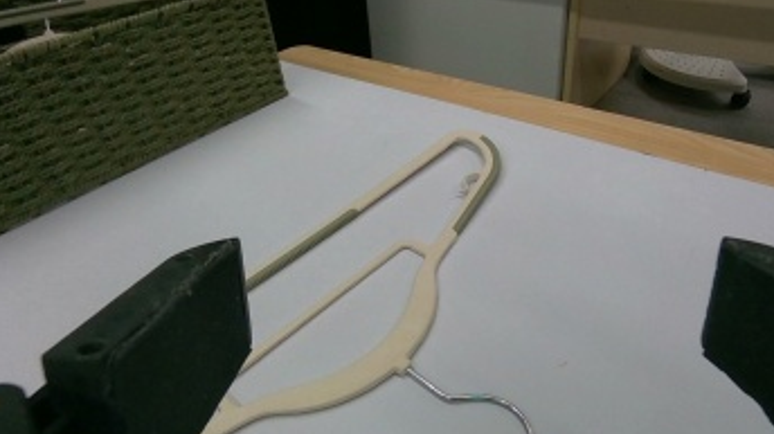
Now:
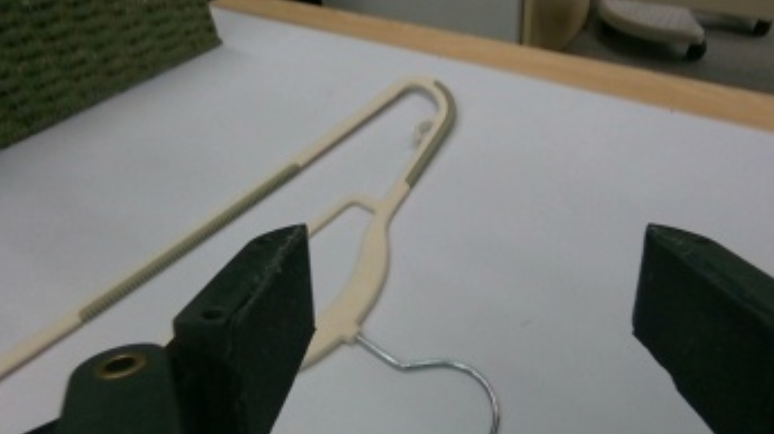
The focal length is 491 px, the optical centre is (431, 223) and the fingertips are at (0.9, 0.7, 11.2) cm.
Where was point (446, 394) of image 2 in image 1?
[487, 427]
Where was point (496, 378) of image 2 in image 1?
[533, 415]
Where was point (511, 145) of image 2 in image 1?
[552, 198]
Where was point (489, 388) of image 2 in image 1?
[527, 423]
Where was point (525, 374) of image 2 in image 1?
[560, 413]
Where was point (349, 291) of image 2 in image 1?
[401, 327]
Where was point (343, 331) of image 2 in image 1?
[395, 364]
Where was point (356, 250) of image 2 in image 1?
[408, 291]
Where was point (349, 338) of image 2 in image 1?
[401, 370]
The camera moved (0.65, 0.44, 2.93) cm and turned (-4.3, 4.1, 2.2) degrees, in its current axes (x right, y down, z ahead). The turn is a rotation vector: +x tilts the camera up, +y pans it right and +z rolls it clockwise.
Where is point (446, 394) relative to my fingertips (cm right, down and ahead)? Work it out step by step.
In image 1: (487, 427)
Lens distortion: small
With the camera's turn undone = (487, 427) rotated by (4.3, -4.1, -2.2) degrees = (457, 382)
Parallax in y = 382 - 394 = -12 px
Pixels from centre = 382 - 223 = 159 px
Depth = (focal length * move down - pixels from centre * move ahead) / parallax = (491 * 0.44 - 159 * 2.93) / (-12) = (216.04 - 465.87) / (-12) = -249.83 / (-12) = 20.8 cm
Right of the camera = (x - centre x) * depth / focal length = (446 - 431) * 20.8 / 491 = 0.6 cm
Down from the camera = (y - centre y) * depth / focal length = (394 - 223) * 20.8 / 491 = 7.2 cm
From the fingertips = (right, down, depth) - fingertips = (0.6, 7.2, 20.8) - (0.9, 0.7, 11.2) = (-0.3, 6.5, 9.6) cm
Between the fingers? no
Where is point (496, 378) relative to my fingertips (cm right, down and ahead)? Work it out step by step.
In image 1: (533, 415)
Lens distortion: small
With the camera's turn undone = (533, 415) rotated by (4.3, -4.1, -2.2) degrees = (501, 368)
Parallax in y = 368 - 378 = -10 px
Pixels from centre = 368 - 223 = 145 px
Depth = (focal length * move down - pixels from centre * move ahead) / parallax = (491 * 0.44 - 145 * 2.93) / (-10) = (216.04 - 424.85) / (-10) = -208.81 / (-10) = 20.9 cm
Right of the camera = (x - centre x) * depth / focal length = (496 - 431) * 20.9 / 491 = 2.8 cm
Down from the camera = (y - centre y) * depth / focal length = (378 - 223) * 20.9 / 491 = 6.6 cm
From the fingertips = (right, down, depth) - fingertips = (2.8, 6.6, 20.9) - (0.9, 0.7, 11.2) = (1.9, 5.9, 9.7) cm
Between the fingers? no
